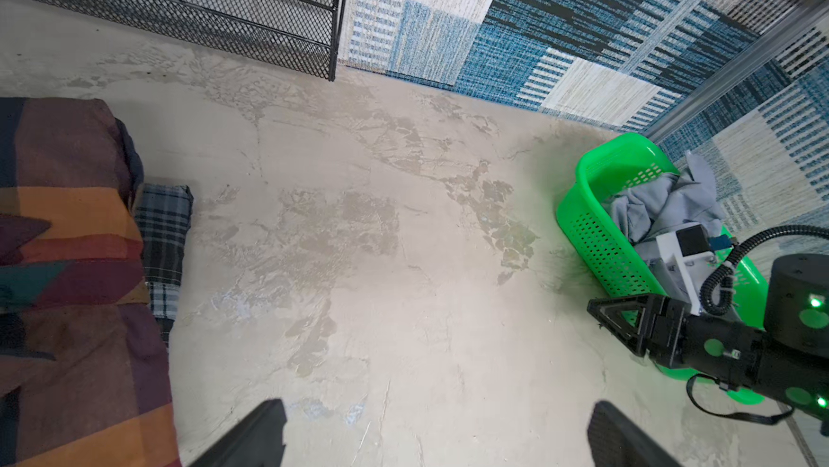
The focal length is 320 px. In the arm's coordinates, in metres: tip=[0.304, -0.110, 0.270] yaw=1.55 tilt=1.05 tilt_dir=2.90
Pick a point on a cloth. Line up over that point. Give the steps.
Cloth: pixel (90, 456)
Where the gripper would land: (333, 435)
Error right in the picture: about -0.147 m
Error up in the picture: about -0.012 m
Picture right, in the arm's axes = (cos(yaw), sin(yaw)) = (cos(1.55), sin(1.55)) = (0.021, 1.000)
Picture up, in the arm's axes = (-sin(yaw), cos(yaw)) = (-1.000, 0.021)
Move = error right * picture right + error up * picture up = -0.147 * (0.021, 1.000) + (-0.012) * (-1.000, 0.021) = (0.009, -0.147) m
Goal = tip + move = (0.304, -0.110) + (0.009, -0.147) = (0.313, -0.257) m
Length of the move = sqrt(0.009^2 + (-0.147)^2) = 0.147 m
Lined up before the move (within 0.02 m)? 0.147 >= 0.02, so no
